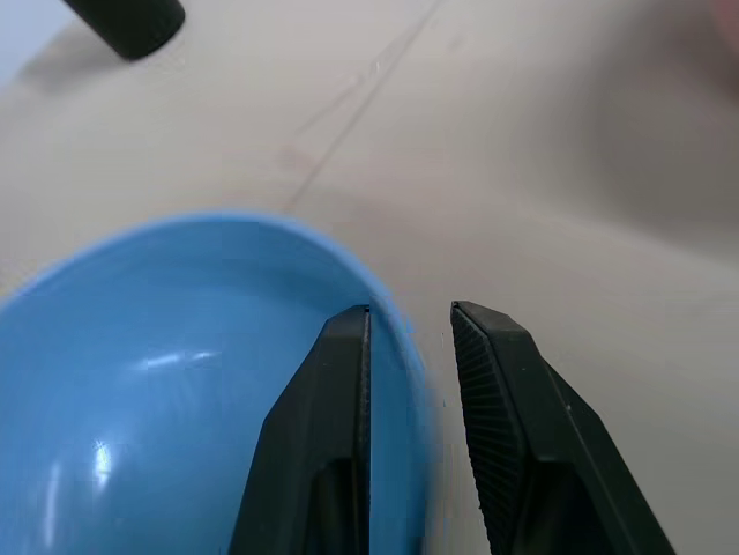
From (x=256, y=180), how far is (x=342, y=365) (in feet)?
0.612

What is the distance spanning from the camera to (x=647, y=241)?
0.477 ft

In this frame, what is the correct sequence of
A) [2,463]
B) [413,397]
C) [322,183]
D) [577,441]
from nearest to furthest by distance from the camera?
[577,441], [413,397], [2,463], [322,183]

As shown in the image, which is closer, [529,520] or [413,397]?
[529,520]

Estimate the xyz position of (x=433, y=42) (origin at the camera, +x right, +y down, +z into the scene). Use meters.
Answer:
(0.033, -0.126, 0.238)

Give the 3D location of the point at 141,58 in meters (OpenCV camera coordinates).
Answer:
(-0.181, -0.177, 0.355)

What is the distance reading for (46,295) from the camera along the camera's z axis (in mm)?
135

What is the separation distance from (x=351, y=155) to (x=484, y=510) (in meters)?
0.176

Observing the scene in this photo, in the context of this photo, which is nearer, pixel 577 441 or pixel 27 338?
pixel 577 441

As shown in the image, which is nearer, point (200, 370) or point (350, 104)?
point (200, 370)

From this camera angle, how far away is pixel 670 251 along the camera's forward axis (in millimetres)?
141

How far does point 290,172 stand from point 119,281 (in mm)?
112

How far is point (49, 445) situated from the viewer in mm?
140

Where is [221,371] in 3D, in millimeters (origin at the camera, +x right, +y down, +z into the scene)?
(-49, 29, 148)

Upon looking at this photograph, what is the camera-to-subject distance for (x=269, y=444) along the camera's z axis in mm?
62

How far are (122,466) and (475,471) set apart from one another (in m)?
0.117

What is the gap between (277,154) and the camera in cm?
24.1

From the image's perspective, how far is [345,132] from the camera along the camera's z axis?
0.229 m

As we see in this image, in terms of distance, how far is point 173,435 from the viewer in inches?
5.67

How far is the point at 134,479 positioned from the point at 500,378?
0.417 feet

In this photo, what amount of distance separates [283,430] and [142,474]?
0.106 metres

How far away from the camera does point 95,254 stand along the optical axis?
0.134m

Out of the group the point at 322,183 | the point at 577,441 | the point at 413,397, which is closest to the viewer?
the point at 577,441
